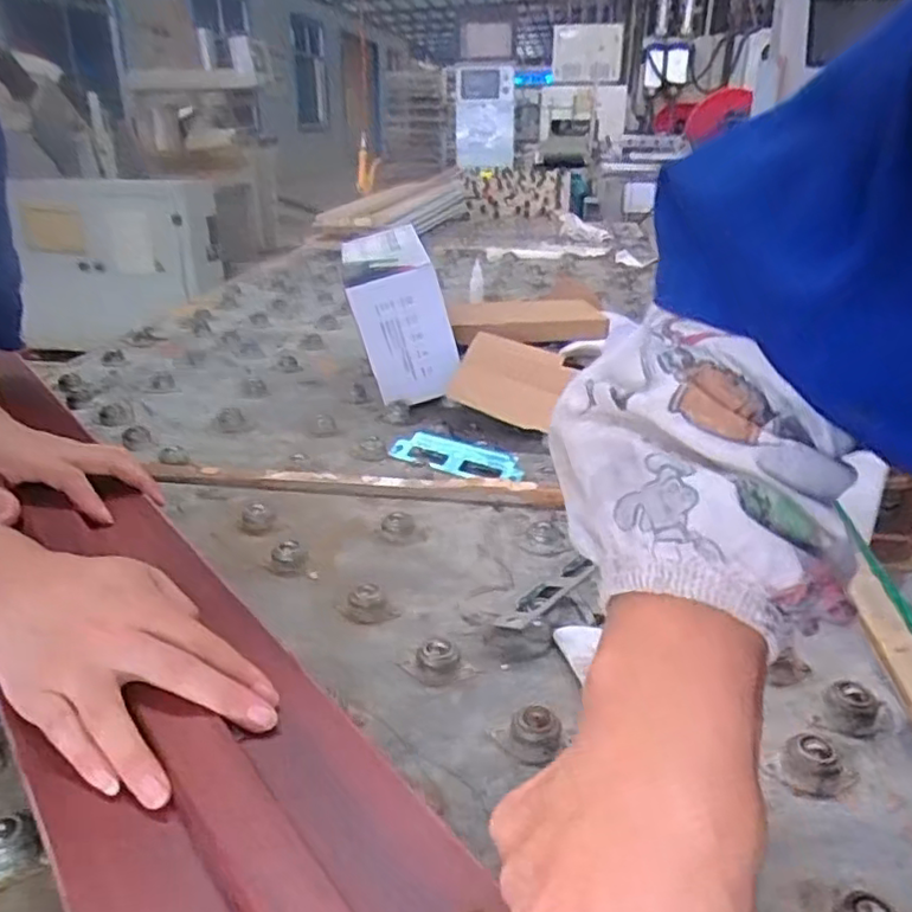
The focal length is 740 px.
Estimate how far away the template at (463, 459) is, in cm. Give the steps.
Edge pixels: (392, 444), (523, 477)
True size ≈ 13.0 cm
Apparent size = √((523 − 392)² + (477 − 444)²) = 135 px
Distance = focal length × true size / apparent size = 740 × 13.0 / 135 = 71.3 cm
